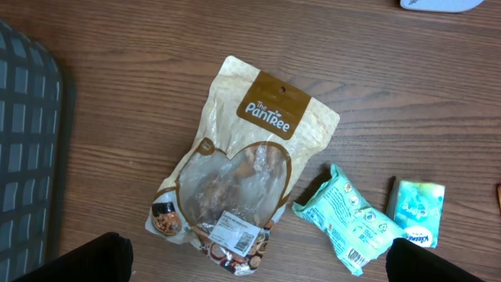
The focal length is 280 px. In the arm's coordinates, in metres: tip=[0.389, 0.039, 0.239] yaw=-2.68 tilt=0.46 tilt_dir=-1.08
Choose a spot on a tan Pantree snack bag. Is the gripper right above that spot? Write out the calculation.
Tan Pantree snack bag: pixel (267, 126)
Where the gripper would land: (258, 182)
Offset right in the picture ≈ 0.011 m
Offset up in the picture ≈ 0.064 m
Picture right, in the arm's axes = (cos(yaw), sin(yaw)) = (cos(-2.68), sin(-2.68)) = (-0.895, -0.445)
Picture up, in the arm's axes = (-sin(yaw), cos(yaw)) = (0.445, -0.895)
Move = offset right × picture right + offset up × picture up = 0.011 × (-0.895, -0.445) + 0.064 × (0.445, -0.895) = (0.019, -0.062) m
Goal = tip + move = (0.389, 0.039) + (0.019, -0.062) = (0.408, -0.023) m
Distance to move = √(0.019² + (-0.062)²) = 0.065 m
Lined up (within 0.02 m)? 0.065 ≥ 0.02, so no
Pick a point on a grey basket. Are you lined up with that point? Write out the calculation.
Grey basket: pixel (24, 76)
Where the gripper would land: (258, 182)
Offset right in the picture ≈ -0.215 m
Offset up in the picture ≈ 0.102 m
Picture right, in the arm's axes = (cos(yaw), sin(yaw)) = (cos(-2.68), sin(-2.68)) = (-0.895, -0.445)
Picture up, in the arm's axes = (-sin(yaw), cos(yaw)) = (0.445, -0.895)
Move = offset right × picture right + offset up × picture up = -0.215 × (-0.895, -0.445) + 0.102 × (0.445, -0.895) = (0.238, 0.004) m
Goal = tip + move = (0.389, 0.039) + (0.238, 0.004) = (0.627, 0.043) m
Distance to move = √(0.238² + 0.004²) = 0.238 m
Lined up (within 0.02 m)? 0.238 ≥ 0.02, so no
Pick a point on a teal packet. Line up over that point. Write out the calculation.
Teal packet: pixel (359, 228)
Where the gripper would land: (258, 182)
Offset right in the picture ≈ 0.115 m
Offset up in the picture ≈ -0.051 m
Picture right, in the arm's axes = (cos(yaw), sin(yaw)) = (cos(-2.68), sin(-2.68)) = (-0.895, -0.445)
Picture up, in the arm's axes = (-sin(yaw), cos(yaw)) = (0.445, -0.895)
Move = offset right × picture right + offset up × picture up = 0.115 × (-0.895, -0.445) + (-0.051) × (0.445, -0.895) = (-0.126, -0.006) m
Goal = tip + move = (0.389, 0.039) + (-0.126, -0.006) = (0.263, 0.033) m
Distance to move = √((-0.126)² + (-0.006)²) = 0.126 m
Already lined up (within 0.02 m)? 0.126 ≥ 0.02, so no
